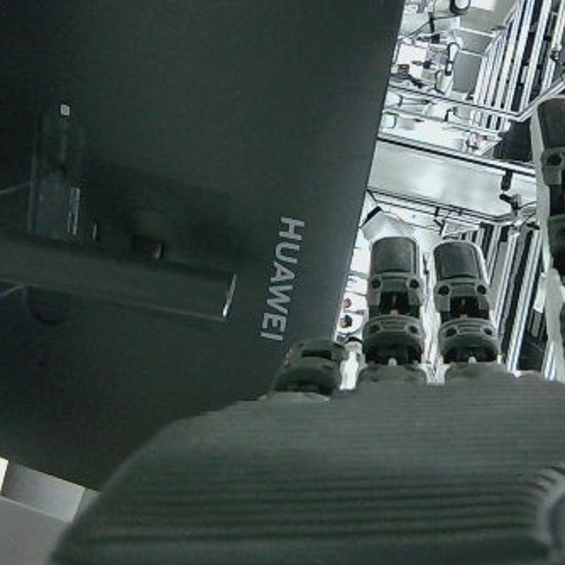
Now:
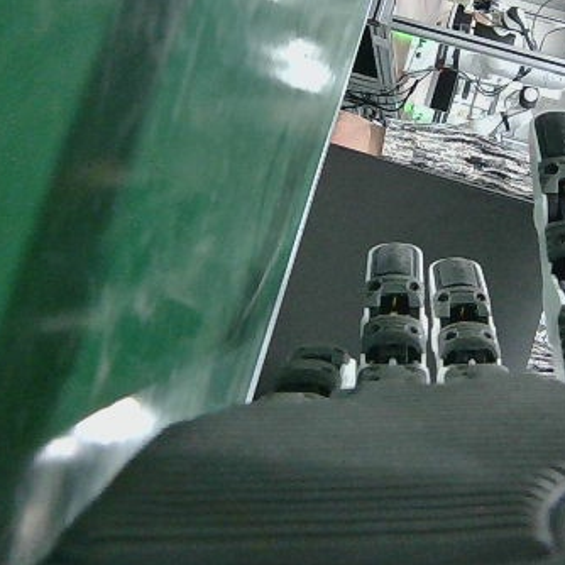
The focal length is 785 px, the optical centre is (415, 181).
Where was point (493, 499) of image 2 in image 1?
on the gripper
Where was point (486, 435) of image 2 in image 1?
on the gripper
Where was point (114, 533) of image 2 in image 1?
on the gripper
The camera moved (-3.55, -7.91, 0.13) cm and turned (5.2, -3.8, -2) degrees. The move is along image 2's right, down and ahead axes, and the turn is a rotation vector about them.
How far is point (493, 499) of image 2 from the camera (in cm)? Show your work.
In image 1: it moves with the camera, so can't triangulate
Depth ≈ 7.2 cm
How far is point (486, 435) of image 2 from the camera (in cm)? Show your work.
In image 1: it moves with the camera, so can't triangulate
Depth ≈ 8.2 cm
